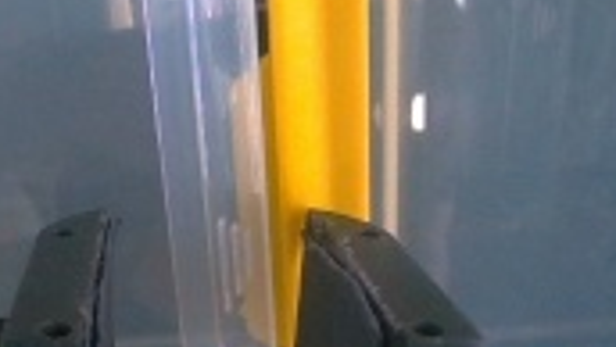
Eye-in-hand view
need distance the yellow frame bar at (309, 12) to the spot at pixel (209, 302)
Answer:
3.7 cm
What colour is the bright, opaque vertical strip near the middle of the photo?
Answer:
Yellow
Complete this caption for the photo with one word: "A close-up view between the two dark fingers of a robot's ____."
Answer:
Gripper
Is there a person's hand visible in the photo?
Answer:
No, there is no person's hand in view.
